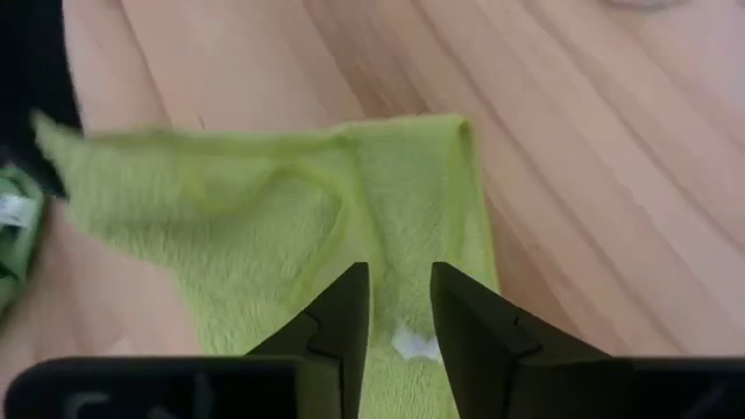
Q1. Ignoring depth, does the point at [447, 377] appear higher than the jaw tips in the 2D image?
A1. No

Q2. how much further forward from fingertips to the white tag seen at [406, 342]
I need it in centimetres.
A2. Around 4.6 centimeters

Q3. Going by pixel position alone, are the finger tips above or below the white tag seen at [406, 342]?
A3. Above

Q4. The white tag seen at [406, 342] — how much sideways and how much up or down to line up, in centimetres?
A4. Right by 0.6 centimeters, down by 6.2 centimeters

